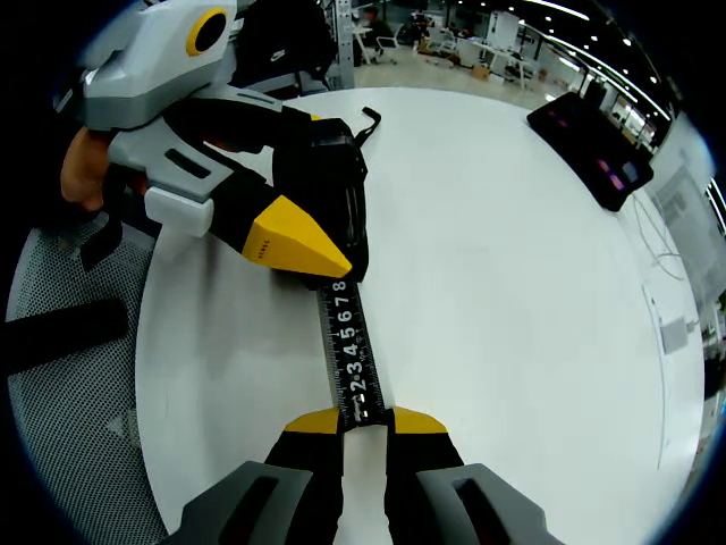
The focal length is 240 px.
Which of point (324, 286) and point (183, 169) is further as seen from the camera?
point (324, 286)

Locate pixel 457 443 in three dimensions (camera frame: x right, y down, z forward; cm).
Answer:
(5.5, 9.1, 11.5)

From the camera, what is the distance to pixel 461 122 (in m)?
0.256

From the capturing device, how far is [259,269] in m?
0.166

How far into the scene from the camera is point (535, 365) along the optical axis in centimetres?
13.1

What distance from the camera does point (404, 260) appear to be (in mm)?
164

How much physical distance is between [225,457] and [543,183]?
40.1 cm

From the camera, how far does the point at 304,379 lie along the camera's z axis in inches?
5.25

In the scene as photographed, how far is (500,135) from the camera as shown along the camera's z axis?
9.78 inches

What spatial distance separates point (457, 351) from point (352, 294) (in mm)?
74

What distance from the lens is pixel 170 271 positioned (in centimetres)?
16.8

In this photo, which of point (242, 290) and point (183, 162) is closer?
point (183, 162)

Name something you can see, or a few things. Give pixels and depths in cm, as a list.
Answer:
- blade [349,363]: 11.4 cm

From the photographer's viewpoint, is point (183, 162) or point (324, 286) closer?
point (183, 162)

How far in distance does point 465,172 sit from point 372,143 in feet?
0.333

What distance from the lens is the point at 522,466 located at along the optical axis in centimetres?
10.3

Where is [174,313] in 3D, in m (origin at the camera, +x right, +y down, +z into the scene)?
(-0.157, 0.019, 0.151)

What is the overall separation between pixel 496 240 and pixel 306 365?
16.9cm
